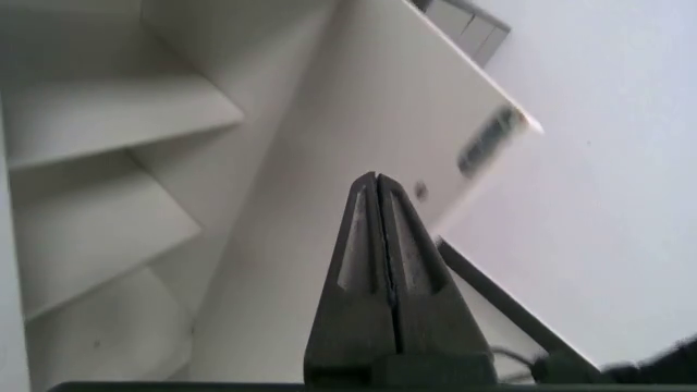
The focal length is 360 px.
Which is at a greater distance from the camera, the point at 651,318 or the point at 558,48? point at 651,318
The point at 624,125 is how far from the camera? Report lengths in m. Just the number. 0.759
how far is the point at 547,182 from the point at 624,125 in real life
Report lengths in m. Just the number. 0.193
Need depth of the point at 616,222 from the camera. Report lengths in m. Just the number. 0.835
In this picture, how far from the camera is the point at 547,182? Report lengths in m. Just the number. 0.868
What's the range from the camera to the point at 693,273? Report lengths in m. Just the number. 0.807
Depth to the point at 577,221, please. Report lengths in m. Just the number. 0.871
